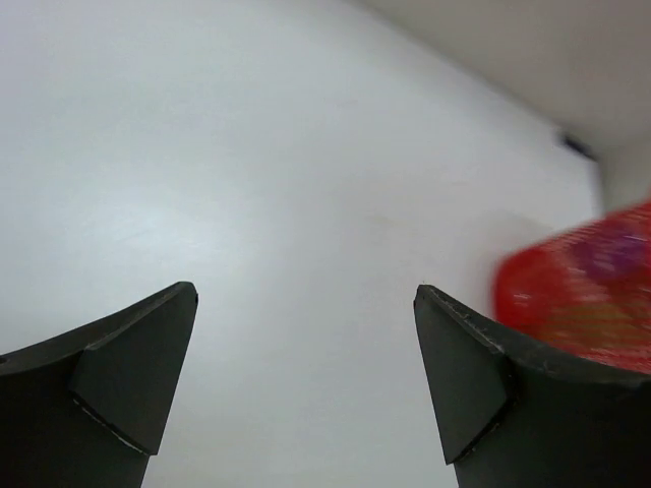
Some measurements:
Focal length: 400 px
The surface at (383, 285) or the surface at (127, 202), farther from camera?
The surface at (383, 285).
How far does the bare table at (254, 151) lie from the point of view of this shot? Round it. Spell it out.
Forty-four centimetres.
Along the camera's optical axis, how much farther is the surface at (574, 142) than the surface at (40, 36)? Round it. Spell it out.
Forty-six centimetres.
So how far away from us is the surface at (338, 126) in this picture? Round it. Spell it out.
Fifty-one centimetres.
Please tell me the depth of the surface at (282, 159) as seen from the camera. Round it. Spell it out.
Forty-six centimetres.
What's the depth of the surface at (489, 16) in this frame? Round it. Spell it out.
Fifty-nine centimetres.
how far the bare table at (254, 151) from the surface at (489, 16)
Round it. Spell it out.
Forty-three centimetres.
